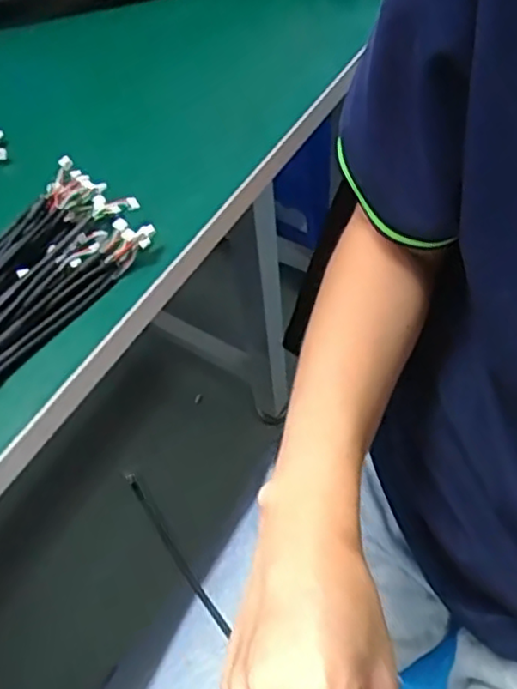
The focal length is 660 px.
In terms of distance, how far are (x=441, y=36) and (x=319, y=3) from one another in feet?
1.082

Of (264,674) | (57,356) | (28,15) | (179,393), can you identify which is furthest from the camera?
(179,393)

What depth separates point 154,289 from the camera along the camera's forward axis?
0.355 meters

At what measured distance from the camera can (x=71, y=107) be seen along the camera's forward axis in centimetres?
49.8

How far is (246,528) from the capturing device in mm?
497

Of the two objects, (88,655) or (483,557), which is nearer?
(483,557)

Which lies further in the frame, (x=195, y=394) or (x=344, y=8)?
(x=195, y=394)

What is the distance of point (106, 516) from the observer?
45.75 inches

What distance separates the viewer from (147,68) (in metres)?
0.509

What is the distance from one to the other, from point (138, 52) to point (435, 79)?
31.8 centimetres

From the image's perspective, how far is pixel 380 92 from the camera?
1.038 ft

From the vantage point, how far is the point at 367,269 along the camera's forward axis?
373mm

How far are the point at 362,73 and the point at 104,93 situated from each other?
0.256m

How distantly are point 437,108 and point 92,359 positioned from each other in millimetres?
200

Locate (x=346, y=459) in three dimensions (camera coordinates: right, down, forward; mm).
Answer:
(41, 53, 308)

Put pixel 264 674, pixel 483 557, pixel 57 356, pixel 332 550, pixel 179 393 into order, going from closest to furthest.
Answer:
pixel 264 674 < pixel 332 550 < pixel 57 356 < pixel 483 557 < pixel 179 393

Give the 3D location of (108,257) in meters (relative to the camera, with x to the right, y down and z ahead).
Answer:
(-0.080, -0.047, 0.356)

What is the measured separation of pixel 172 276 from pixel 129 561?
909 millimetres

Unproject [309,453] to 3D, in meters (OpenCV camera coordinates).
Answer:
(0.024, 0.051, 0.313)

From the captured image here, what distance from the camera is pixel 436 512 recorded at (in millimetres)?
418

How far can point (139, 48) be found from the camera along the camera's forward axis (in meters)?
0.504

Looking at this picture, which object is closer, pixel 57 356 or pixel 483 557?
pixel 57 356

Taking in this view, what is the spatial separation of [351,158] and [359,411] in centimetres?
13.9
